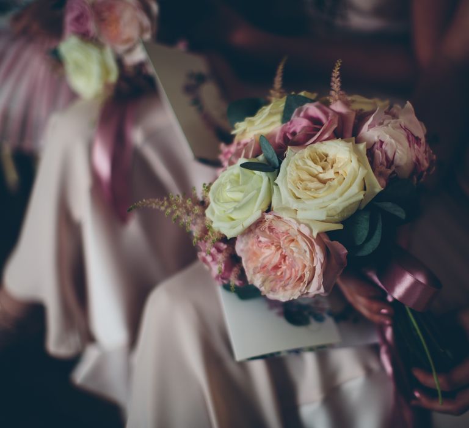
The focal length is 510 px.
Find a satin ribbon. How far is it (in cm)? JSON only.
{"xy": [114, 154], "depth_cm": 67.8}
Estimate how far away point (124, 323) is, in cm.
74.1
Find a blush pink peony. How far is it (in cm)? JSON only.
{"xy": [289, 258], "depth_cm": 42.1}
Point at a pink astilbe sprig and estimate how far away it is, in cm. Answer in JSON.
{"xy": [201, 234], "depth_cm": 46.6}
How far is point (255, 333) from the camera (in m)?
0.516
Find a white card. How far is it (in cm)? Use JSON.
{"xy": [190, 98], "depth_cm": 65.5}
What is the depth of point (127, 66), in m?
0.688
